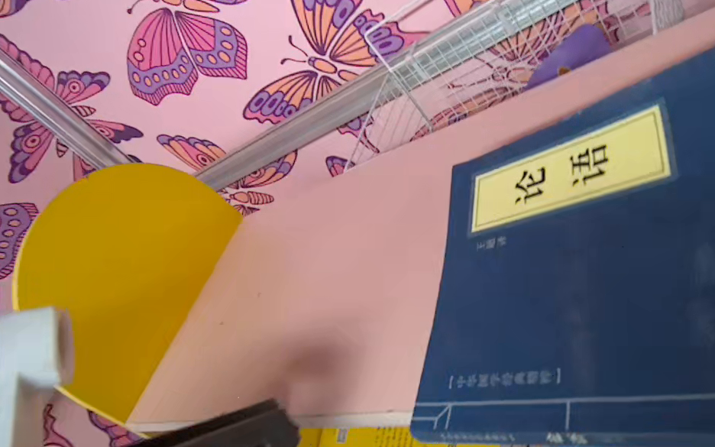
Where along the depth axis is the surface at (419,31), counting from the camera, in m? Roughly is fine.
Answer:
0.53
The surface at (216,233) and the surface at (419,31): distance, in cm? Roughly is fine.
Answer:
28
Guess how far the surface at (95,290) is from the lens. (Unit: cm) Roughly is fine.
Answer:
44
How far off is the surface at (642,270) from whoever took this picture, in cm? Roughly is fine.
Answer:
16
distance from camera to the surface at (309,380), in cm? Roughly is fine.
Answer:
29
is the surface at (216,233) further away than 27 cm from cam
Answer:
Yes.
